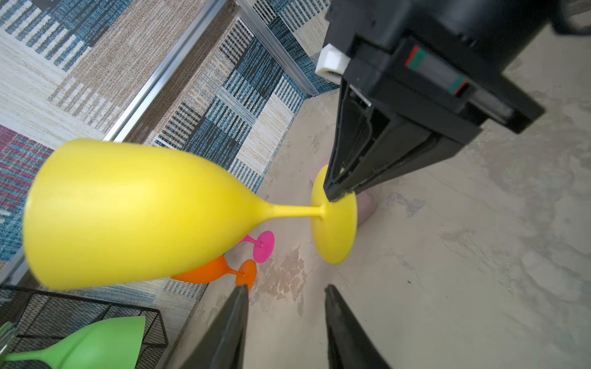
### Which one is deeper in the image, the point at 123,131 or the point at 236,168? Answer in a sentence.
Ranking the point at 236,168 and the point at 123,131 by depth, the farther comes out as the point at 236,168.

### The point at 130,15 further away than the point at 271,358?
Yep

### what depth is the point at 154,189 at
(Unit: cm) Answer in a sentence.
Relative to the camera, the point at 154,189 sits at a depth of 10.0 cm.

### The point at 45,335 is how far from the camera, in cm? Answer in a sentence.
The point at 45,335 has a depth from the camera of 44.0 cm.

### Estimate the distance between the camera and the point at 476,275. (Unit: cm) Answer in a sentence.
In camera coordinates, the point at 476,275 has a depth of 23.6 cm.

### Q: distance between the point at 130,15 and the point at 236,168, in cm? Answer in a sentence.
The real-world distance between the point at 130,15 and the point at 236,168 is approximately 42.1 cm.

